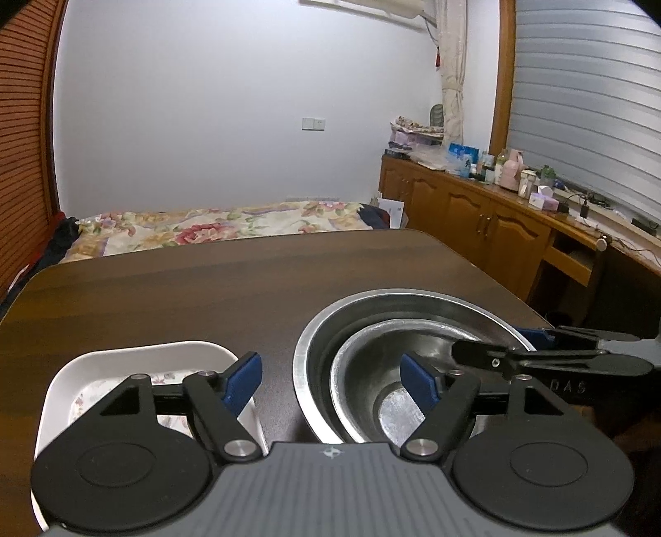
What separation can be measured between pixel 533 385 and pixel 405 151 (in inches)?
88.76

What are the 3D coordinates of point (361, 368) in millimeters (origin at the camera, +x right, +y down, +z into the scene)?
(17, 54, 196)

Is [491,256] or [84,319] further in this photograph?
[491,256]

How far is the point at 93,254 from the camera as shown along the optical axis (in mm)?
877

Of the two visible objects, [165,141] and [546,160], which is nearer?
[546,160]

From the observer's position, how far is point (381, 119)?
7.049 ft

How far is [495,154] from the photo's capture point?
5.636 feet

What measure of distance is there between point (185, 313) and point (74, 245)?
1.054m

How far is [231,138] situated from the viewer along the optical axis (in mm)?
1867

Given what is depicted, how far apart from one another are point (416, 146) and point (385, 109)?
1.455ft

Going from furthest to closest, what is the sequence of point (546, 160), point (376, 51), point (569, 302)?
point (376, 51)
point (546, 160)
point (569, 302)

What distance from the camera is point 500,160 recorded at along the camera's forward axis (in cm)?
159.2

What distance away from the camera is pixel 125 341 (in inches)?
9.41

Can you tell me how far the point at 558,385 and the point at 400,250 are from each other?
1.187ft

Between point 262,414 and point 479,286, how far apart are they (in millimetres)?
337

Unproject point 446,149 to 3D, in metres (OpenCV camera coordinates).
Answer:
(0.772, -0.950, 1.889)

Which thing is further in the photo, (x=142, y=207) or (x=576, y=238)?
(x=142, y=207)

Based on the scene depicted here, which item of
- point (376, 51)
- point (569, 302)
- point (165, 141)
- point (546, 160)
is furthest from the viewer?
point (376, 51)

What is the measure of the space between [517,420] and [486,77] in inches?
92.82

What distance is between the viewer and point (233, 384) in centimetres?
10.5

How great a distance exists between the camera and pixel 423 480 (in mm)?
50

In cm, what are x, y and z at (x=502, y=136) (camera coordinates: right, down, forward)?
(111.0, -99.3, 164.5)

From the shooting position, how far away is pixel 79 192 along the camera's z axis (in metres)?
1.573
